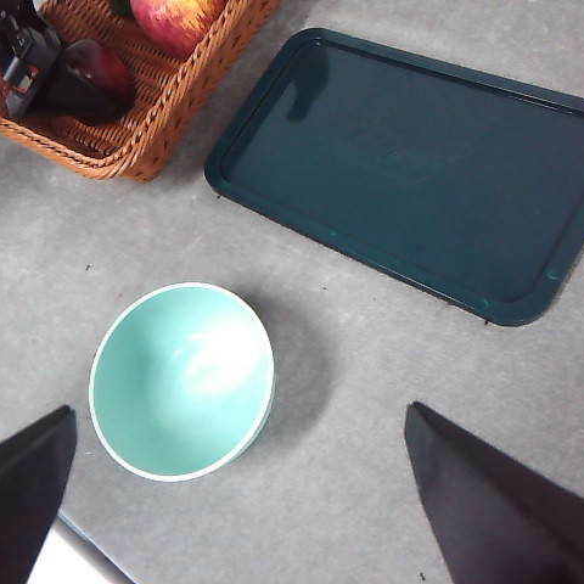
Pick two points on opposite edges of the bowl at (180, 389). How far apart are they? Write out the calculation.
Physical size: about 12.1 cm
Opposite edges: (181, 284), (181, 479)
Size in pixels = 479 - 284 = 195 px
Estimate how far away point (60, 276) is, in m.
0.46
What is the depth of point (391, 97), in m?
0.41
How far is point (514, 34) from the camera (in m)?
0.40
